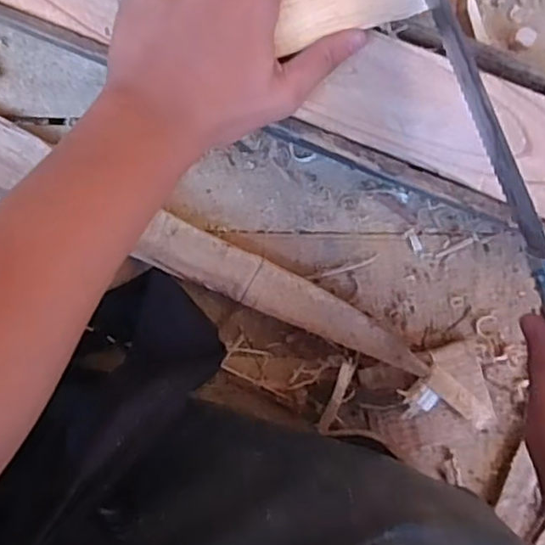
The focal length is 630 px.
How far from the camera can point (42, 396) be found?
0.792 feet

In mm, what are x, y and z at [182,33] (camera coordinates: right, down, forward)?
(-45, -117, 290)

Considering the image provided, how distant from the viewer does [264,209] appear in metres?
0.413

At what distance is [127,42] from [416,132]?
6.41 inches

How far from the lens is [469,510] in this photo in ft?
0.968

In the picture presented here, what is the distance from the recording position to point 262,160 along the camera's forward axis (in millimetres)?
407

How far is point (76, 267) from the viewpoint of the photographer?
242 mm

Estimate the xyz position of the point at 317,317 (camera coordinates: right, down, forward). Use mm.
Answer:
(24, 24, 400)

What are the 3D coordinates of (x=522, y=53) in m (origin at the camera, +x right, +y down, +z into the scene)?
(0.152, -0.140, 0.405)

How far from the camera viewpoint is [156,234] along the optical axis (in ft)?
1.269

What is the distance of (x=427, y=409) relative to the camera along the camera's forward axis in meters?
0.426

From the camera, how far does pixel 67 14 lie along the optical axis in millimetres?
332

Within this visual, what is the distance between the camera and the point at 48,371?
0.238m
